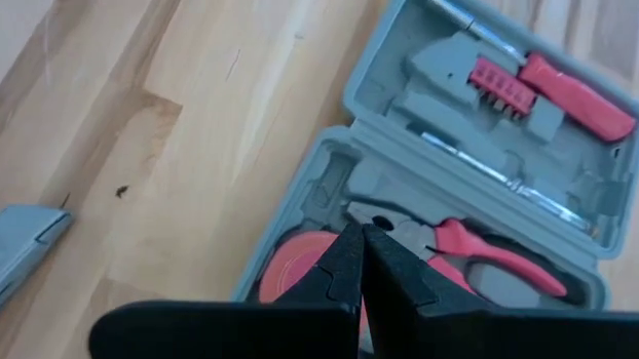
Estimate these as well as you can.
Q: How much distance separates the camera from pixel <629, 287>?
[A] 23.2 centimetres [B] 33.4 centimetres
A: [A] 23.2 centimetres
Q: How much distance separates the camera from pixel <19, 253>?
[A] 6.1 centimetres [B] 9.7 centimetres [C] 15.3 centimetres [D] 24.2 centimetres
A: [C] 15.3 centimetres
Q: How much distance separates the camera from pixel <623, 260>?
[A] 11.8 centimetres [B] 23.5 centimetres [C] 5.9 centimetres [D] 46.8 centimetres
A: [B] 23.5 centimetres
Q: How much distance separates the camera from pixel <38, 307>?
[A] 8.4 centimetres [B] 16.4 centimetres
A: [B] 16.4 centimetres
